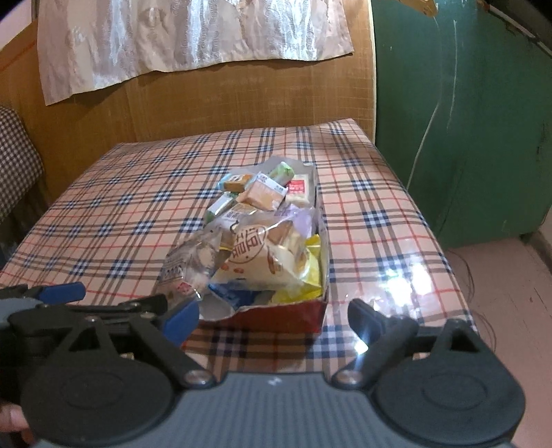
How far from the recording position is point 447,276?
28.5cm

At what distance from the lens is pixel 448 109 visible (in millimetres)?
482

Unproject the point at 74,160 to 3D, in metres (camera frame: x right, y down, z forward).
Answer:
(-0.929, -0.375, 0.880)

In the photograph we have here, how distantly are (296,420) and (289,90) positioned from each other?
1019 mm

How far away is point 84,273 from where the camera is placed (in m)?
0.34

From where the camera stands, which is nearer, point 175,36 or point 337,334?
point 337,334

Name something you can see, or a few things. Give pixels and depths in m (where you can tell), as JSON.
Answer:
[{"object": "checked cushion", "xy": [17, 165]}, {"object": "pale hanging cloth", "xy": [189, 37], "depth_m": 0.665}, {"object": "shallow cardboard box", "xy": [276, 318], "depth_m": 0.244}, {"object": "round brown logo", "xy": [255, 251], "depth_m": 0.247}]

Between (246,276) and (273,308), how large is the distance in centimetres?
4.2

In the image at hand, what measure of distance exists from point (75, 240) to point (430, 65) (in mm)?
956

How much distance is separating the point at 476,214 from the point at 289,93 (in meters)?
0.79

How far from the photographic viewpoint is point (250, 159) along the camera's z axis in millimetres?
583

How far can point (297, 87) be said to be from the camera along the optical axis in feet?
2.79

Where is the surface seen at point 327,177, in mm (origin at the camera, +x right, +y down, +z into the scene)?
(104, -127, 492)

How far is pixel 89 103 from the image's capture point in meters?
0.74

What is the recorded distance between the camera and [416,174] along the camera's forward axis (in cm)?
67.3

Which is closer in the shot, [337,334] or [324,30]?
[337,334]

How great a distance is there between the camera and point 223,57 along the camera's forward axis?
0.74m

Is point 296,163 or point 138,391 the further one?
point 296,163
